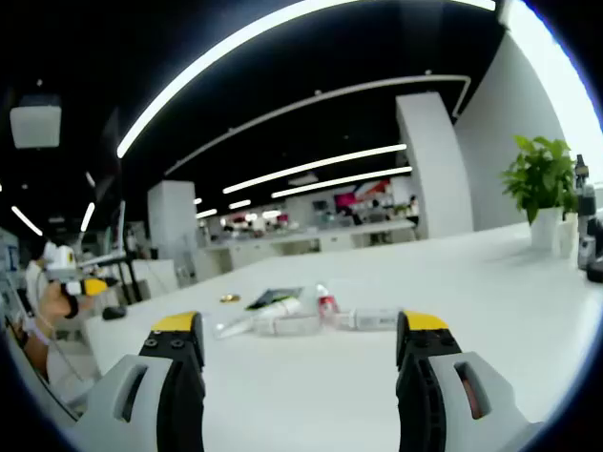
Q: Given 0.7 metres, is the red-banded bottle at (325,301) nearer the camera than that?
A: Yes.
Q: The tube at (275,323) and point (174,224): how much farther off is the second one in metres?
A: 3.58 metres.
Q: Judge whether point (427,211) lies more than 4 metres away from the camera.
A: No.
